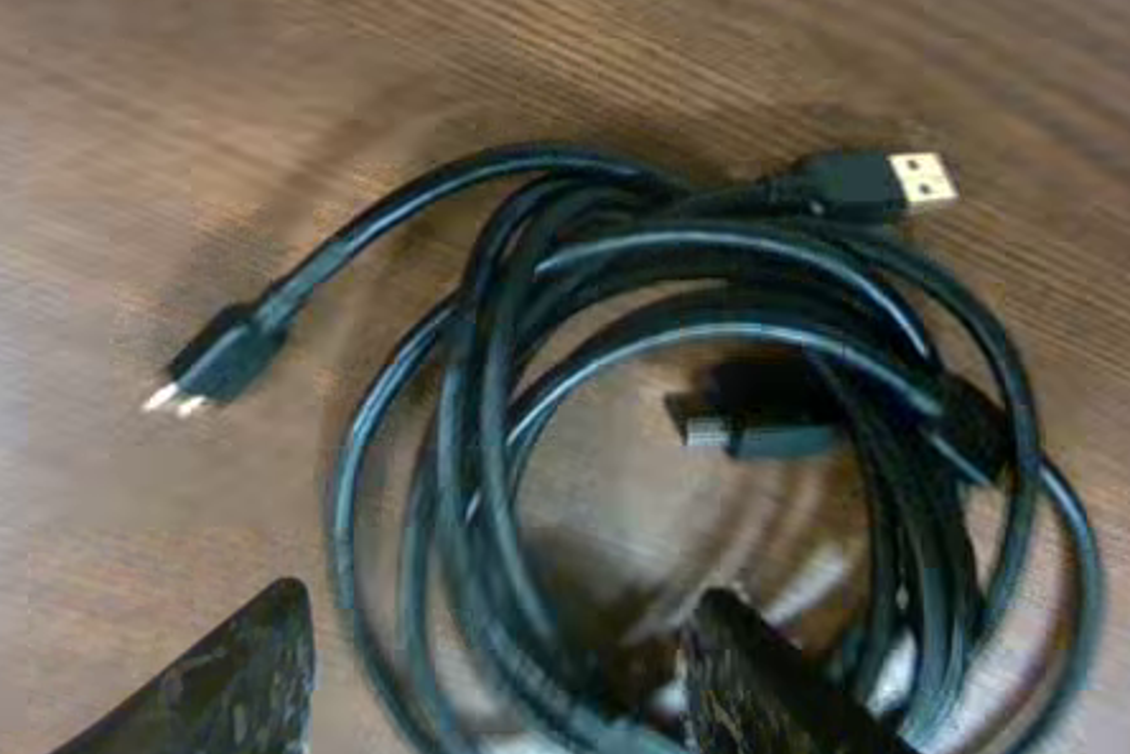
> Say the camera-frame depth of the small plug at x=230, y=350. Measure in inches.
6.2
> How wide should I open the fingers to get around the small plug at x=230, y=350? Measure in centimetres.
1.4
